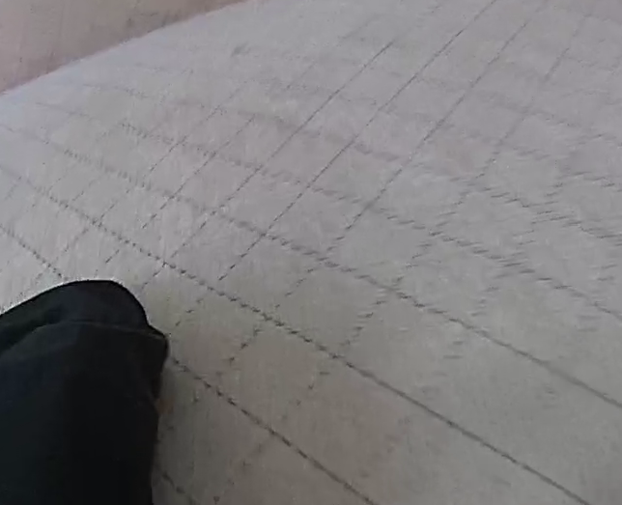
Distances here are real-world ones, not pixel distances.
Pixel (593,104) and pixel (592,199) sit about 3 inches from each other.
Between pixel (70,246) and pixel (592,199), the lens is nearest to pixel (592,199).
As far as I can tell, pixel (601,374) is 7 inches from the camera.
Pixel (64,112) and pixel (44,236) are 7 inches apart.
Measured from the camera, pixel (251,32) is 18 inches away.
